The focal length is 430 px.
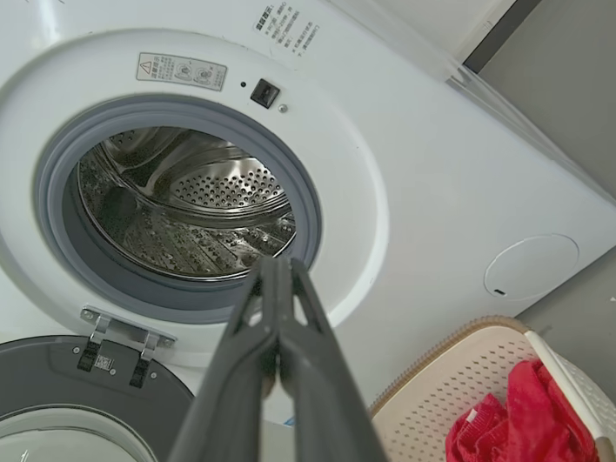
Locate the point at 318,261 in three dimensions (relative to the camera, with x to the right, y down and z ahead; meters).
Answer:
(0.012, 0.040, 0.557)

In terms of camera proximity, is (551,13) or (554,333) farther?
(551,13)

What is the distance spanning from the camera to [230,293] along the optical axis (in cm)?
64.3

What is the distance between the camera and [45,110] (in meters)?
0.410

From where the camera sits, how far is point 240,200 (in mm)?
934

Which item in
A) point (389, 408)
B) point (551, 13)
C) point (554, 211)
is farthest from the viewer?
point (551, 13)

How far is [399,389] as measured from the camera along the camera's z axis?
1.914 feet

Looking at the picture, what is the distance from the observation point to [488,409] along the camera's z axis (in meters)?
0.526

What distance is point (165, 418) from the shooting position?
57.9 cm

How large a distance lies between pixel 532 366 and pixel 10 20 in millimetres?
634

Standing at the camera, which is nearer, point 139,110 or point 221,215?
point 139,110

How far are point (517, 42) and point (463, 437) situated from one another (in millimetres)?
801

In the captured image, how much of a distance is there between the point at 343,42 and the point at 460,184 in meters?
0.199

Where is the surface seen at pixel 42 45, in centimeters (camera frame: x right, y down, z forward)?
(-23.3, -16.3, 36.0)

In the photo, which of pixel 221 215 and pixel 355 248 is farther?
pixel 221 215

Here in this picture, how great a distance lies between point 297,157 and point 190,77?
135 millimetres

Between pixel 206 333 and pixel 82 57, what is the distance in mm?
413

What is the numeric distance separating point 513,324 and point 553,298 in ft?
0.631

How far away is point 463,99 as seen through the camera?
1.369 ft

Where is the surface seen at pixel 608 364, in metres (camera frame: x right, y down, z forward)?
(0.356, 0.160, 0.529)

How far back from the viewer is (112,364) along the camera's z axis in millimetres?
577

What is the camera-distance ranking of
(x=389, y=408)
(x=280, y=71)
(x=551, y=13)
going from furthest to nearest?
(x=551, y=13) > (x=389, y=408) > (x=280, y=71)

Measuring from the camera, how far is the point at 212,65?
0.401m
